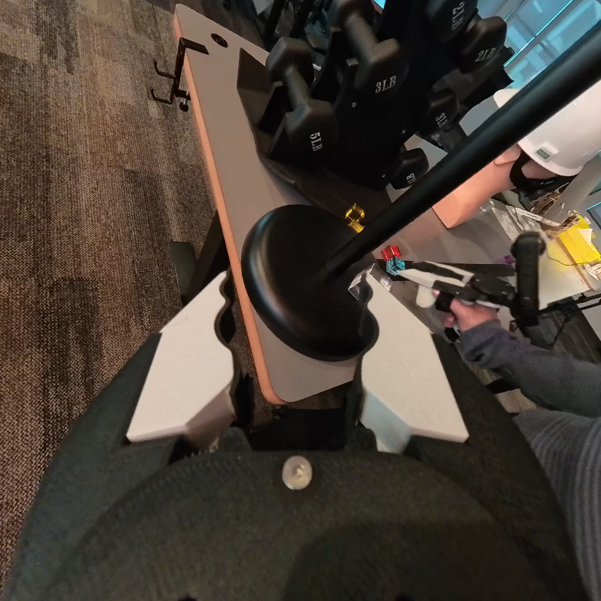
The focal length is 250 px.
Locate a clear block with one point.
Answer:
(355, 286)

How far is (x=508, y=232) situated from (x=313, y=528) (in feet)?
4.96

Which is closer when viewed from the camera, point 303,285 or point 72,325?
point 303,285

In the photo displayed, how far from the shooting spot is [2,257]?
0.74m

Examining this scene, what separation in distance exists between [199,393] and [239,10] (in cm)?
338.6

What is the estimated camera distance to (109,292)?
841 mm

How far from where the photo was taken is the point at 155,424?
62 millimetres

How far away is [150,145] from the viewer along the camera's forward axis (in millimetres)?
1167

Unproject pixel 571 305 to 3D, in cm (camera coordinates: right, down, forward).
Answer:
(294.3, 5.9, 273.6)

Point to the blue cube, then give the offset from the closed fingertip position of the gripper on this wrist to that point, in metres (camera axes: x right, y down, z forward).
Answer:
(395, 266), offset (0.179, -0.050, 0.325)

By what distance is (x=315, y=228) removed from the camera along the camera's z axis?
1.237 ft

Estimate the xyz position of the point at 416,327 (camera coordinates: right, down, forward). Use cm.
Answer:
(4.3, 1.0, 9.4)

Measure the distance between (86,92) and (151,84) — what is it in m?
0.35

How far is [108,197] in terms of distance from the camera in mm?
968

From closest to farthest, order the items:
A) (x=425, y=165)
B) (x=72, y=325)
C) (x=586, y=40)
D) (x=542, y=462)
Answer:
(x=586, y=40), (x=542, y=462), (x=425, y=165), (x=72, y=325)

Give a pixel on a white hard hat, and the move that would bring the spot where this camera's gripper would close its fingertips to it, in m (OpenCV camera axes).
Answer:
(552,130), offset (0.521, -0.336, 0.368)

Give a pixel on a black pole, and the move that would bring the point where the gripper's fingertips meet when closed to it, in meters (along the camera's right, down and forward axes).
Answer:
(455, 156), offset (0.127, -0.103, 0.055)

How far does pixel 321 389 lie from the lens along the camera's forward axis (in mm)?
310

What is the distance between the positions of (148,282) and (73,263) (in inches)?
8.54

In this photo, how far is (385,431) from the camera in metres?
0.07

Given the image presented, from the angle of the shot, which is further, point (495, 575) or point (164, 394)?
point (164, 394)
